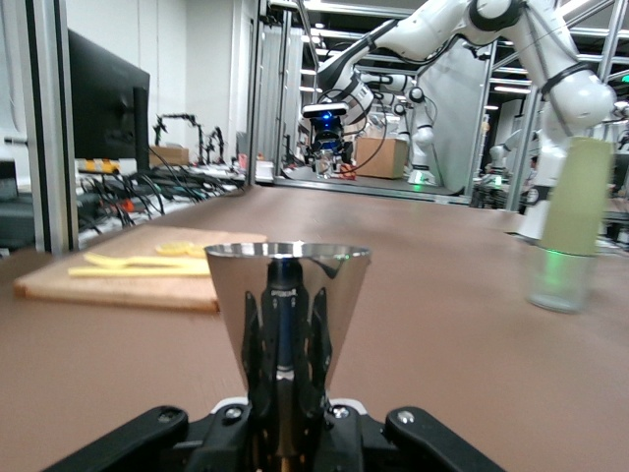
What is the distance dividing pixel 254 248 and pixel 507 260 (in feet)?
2.530

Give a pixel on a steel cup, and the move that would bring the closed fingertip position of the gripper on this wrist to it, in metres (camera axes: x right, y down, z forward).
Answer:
(287, 320), offset (0.002, -0.042, -0.067)

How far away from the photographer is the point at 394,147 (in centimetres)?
322.0

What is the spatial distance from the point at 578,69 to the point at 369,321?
76.6 cm

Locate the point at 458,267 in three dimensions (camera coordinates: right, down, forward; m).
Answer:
(0.257, 0.050, 0.695)

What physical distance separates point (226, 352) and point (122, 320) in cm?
12.6

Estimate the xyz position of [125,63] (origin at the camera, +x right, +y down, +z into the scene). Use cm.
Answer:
(-61.7, -56.7, 120.7)

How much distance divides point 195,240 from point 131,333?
31.0cm

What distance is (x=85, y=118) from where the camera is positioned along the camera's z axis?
3.379ft

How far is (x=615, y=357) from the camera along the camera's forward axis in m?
0.404

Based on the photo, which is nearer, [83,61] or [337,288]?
[337,288]

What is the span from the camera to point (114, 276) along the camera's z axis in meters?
0.458

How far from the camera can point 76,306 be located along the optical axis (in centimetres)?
40.9

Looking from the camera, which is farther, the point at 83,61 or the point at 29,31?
the point at 83,61

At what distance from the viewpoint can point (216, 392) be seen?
0.956 ft

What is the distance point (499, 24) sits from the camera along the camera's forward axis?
811 millimetres

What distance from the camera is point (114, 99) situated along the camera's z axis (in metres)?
1.155

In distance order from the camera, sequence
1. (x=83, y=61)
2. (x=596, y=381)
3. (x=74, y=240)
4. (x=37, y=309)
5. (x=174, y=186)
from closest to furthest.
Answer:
(x=596, y=381), (x=37, y=309), (x=74, y=240), (x=83, y=61), (x=174, y=186)
